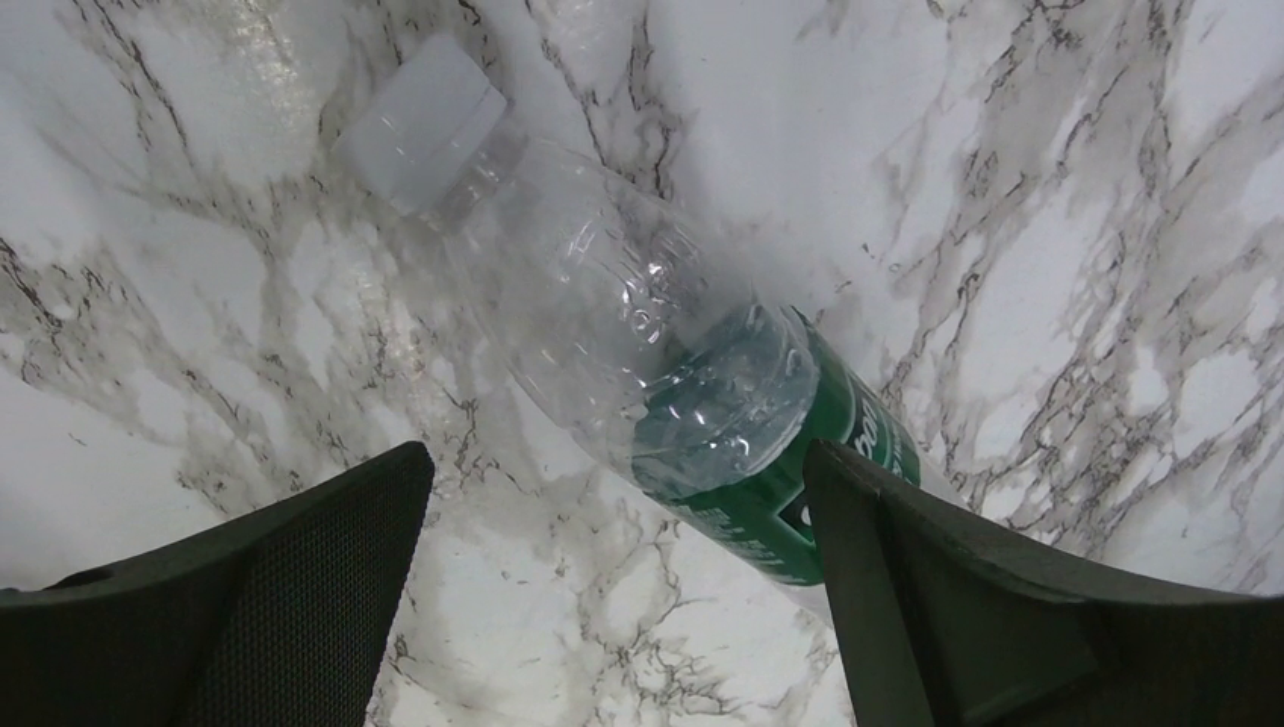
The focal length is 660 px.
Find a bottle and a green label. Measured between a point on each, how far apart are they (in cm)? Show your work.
Bottle: at (719, 393), depth ≈ 15.6 cm
Green label: at (751, 514), depth ≈ 16.7 cm
Difference in the image plane ≈ 3.2 cm
Depth difference = 16.7 - 15.6 = 1.1 cm
Distance = √(difference in the image plane² + depth difference²) = √(3.2² + 1.1²) = 3.4 cm
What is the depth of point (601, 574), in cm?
25.5
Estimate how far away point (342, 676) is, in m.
0.105
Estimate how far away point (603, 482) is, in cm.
23.0
